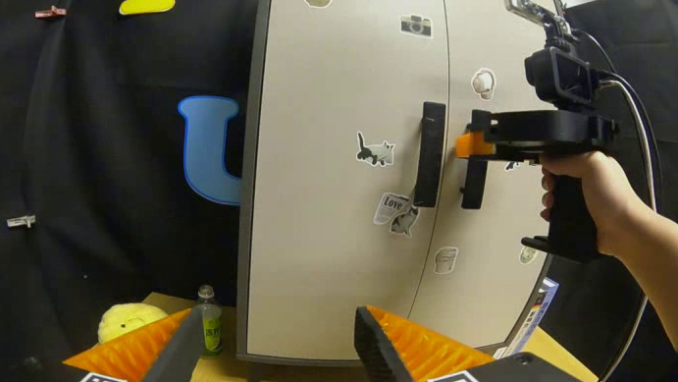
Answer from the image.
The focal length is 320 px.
**Question:** Do you see a yellow plush toy anywhere? (yes/no)
**Answer:** yes

**Question:** Find the shoe cabinet. Give the pixel, then the depth in inches. It may not be in the frame, in which case answer "None".
**Answer:** [357, 133], 15.8 in

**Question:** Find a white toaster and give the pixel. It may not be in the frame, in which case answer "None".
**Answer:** None

